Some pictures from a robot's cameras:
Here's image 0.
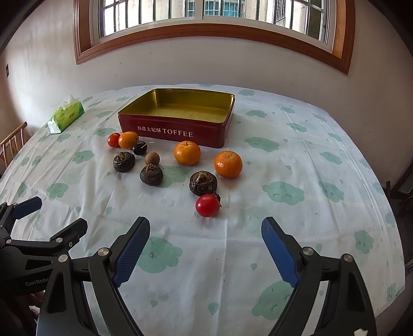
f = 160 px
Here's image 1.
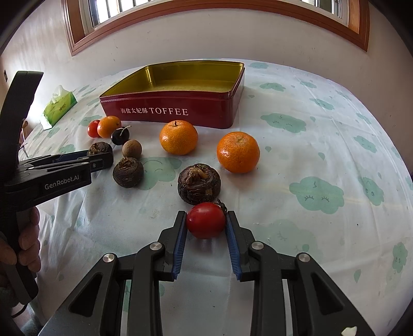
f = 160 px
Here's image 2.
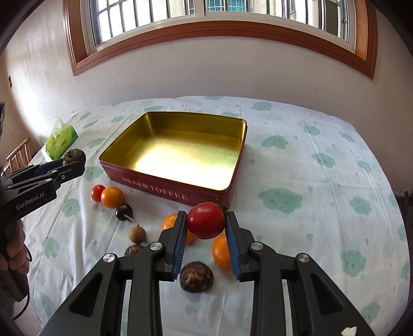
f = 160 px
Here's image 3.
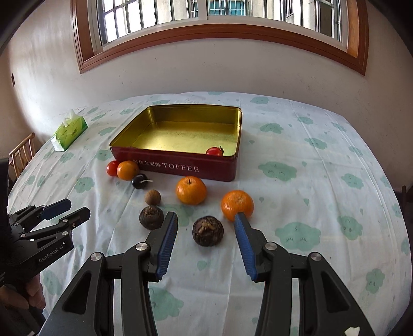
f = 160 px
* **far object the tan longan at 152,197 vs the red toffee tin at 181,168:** the red toffee tin
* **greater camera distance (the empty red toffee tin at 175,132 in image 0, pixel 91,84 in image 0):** pixel 91,84 in image 0
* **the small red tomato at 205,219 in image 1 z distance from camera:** 0.105 m
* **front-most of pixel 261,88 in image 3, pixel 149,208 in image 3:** pixel 149,208 in image 3
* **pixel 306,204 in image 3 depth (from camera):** 0.209 m
